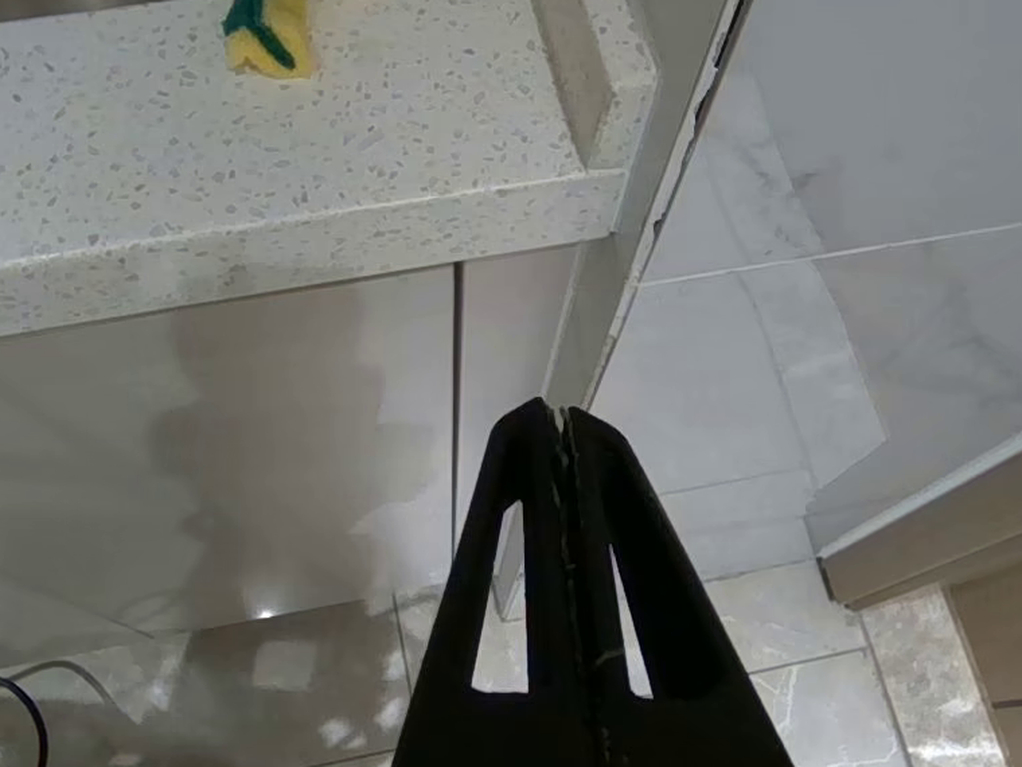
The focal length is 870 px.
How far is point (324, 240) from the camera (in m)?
0.302
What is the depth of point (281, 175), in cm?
29.2
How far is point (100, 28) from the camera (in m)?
0.307
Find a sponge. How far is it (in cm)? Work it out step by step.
Pixel: (265, 31)
Opposite edges: (223, 30), (307, 30)
Size in the image = 307 - 223 = 84 px
Actual size: about 2.8 cm
Depth = focal length * actual size / size in the image = 870 * 2.8 / 84 = 29.0 cm
